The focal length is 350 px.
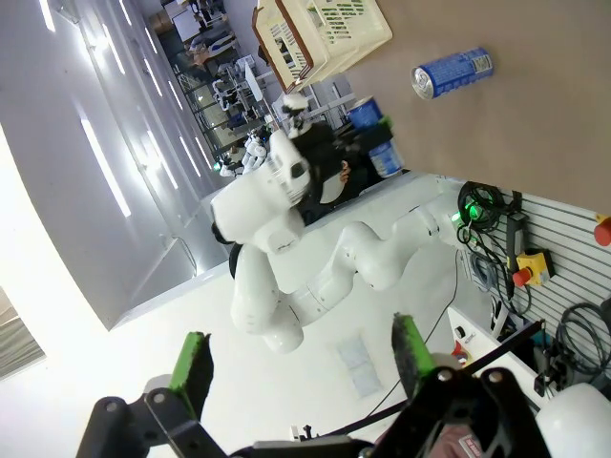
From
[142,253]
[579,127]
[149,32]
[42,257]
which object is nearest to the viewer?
[579,127]

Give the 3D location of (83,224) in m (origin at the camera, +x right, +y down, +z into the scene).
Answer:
(-1.650, -0.102, 2.178)

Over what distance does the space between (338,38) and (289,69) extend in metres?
0.37

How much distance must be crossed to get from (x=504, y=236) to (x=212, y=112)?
21.538 feet

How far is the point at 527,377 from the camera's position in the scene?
837 millimetres

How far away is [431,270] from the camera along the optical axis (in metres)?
1.63

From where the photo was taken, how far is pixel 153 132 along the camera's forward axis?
4.82 meters

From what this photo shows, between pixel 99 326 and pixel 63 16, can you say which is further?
pixel 63 16

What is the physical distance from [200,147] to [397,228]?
6.27 m

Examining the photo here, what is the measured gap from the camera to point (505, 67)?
404 mm

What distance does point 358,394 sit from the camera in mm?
1775

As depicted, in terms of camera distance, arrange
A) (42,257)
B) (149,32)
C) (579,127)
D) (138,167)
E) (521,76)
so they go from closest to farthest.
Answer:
(579,127)
(521,76)
(42,257)
(138,167)
(149,32)

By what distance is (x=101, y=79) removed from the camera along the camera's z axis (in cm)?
377.1

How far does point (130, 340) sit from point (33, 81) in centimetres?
240.8

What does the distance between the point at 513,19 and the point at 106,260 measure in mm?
2669

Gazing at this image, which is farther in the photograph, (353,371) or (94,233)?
(94,233)

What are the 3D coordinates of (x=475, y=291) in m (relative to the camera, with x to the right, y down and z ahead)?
(0.718, 0.224, 1.309)

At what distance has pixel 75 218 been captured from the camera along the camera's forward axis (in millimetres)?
2102

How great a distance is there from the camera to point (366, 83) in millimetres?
902

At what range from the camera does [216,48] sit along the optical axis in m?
5.92

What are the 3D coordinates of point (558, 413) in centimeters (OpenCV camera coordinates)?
(42.8, 29.7, 41.1)

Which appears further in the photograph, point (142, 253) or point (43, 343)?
point (142, 253)

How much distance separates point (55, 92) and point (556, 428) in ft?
12.77
